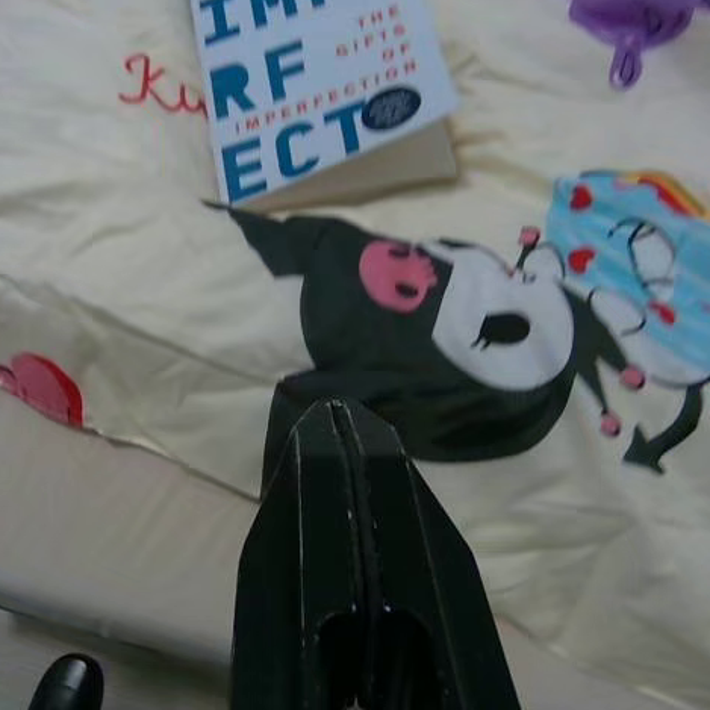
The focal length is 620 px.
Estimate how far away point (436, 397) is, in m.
0.281
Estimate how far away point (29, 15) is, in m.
0.395
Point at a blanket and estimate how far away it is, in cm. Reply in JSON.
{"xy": [103, 273], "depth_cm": 30.0}
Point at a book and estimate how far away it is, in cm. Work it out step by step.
Location: (308, 80)
Endpoints: (204, 100), (445, 68)
Size in the image = √((445 - 204)² + (100 - 68)²) = 243 px
Physical size ≈ 14.5 cm
Depth = focal length × physical size / size in the image = 620 × 14.5 / 243 = 37.0 cm
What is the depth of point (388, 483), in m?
0.081
